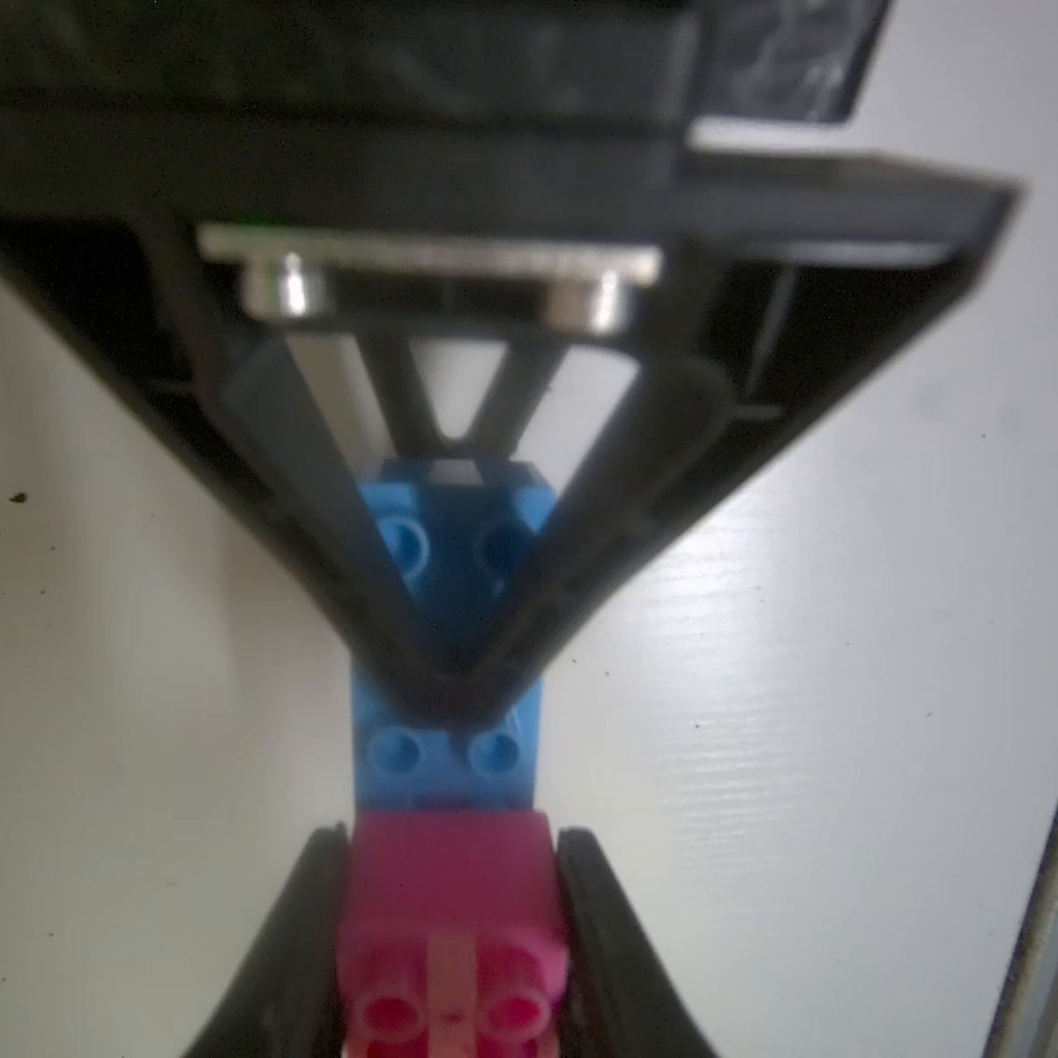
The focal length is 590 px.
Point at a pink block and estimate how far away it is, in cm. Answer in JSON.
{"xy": [452, 931], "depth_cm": 7.4}
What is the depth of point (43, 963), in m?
0.203
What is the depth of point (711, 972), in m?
0.218
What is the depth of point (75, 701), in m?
0.174
